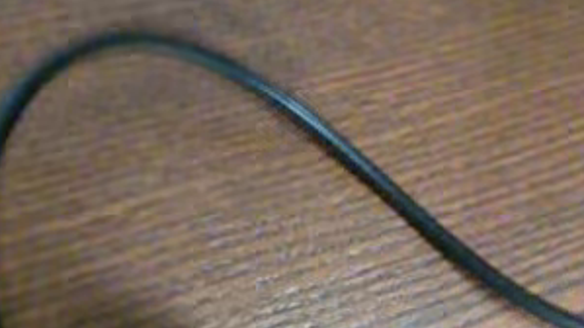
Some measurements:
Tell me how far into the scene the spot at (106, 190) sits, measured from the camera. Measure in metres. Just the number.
0.114

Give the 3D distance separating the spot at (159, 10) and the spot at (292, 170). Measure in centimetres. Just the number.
4.3

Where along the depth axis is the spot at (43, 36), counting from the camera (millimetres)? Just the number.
120

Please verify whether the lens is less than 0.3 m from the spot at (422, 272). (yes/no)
Yes.

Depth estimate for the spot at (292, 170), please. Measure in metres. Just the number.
0.130

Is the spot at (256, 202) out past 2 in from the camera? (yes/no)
Yes.

